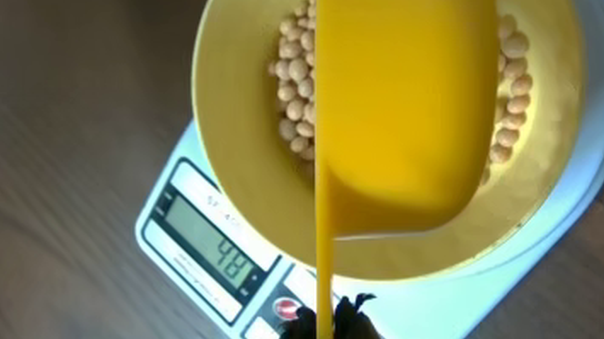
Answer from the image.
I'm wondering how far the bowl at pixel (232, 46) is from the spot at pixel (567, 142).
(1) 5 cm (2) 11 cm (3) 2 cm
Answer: 2
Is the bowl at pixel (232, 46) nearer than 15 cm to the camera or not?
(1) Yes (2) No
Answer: 2
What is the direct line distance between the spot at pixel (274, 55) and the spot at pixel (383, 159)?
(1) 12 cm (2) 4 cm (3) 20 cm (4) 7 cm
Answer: 1
